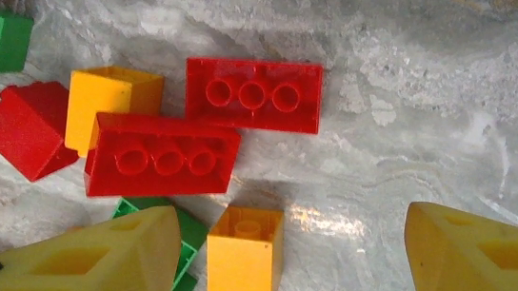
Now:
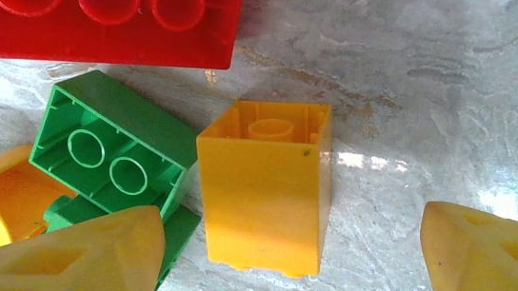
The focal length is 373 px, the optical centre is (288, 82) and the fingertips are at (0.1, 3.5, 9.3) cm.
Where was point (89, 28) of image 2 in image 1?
[157, 177]
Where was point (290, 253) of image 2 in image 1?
out of view
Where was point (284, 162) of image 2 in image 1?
[254, 251]
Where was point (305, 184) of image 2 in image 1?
[264, 263]
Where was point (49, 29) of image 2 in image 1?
[138, 180]
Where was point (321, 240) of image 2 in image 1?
out of view
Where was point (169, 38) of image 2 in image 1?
[196, 179]
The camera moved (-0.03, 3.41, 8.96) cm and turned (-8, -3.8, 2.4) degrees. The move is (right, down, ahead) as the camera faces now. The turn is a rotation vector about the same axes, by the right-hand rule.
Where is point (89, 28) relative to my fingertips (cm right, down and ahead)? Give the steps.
Match in image 1: (157, 177)
Lens distortion: small
Corrected for the turn = (157, 177) rotated by (8, 3.8, -2.4) degrees = (190, 126)
Shift in x = 190 - 89 = 101 px
Pixels from centre = 190 - 288 = -98 px
Depth = (focal length · move right - pixels from centre · move ahead) / shift = (373 · (-0.03) - (-98) · 8.96) / 101 = (-11.19 - (-878.08)) / 101 = 866.89 / 101 = 8.6 cm
Right of the camera = (x - centre x) · depth / focal length = (89 - 288) · 8.6 / 373 = -4.6 cm
Down from the camera = (y - centre y) · depth / focal length = (28 - 82) · 8.6 / 373 = -1.2 cm
Offset = (right, down, depth) - fingertips = (-4.6, -1.2, 8.6) - (0.1, 3.5, 9.3) = (-4.7, -4.7, -0.7) cm
Between the fingers? no
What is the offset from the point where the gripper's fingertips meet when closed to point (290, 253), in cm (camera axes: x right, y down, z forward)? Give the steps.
Match in image 1: out of view, so can't triangulate
Depth ≈ 9.8 cm
Right of the camera = (x - centre x) · depth / focal length = (290 - 288) · 9.8 / 373 = 0.1 cm
Down from the camera = (y - centre y) · depth / focal length = (253 - 82) · 9.8 / 373 = 4.5 cm
Offset = (right, down, depth) - fingertips = (0.1, 4.5, 9.8) - (0.1, 3.5, 9.3) = (0.0, 1.0, 0.5) cm
Between the fingers? maybe
